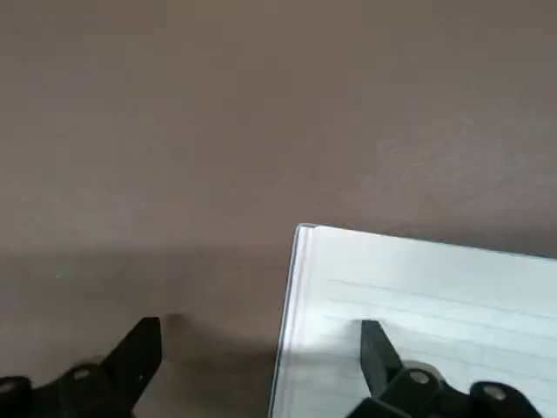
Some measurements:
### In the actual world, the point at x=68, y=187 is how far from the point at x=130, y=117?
I get 4.4 cm.

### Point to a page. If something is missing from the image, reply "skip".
x=435, y=279

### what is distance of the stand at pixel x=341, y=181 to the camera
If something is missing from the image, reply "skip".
skip

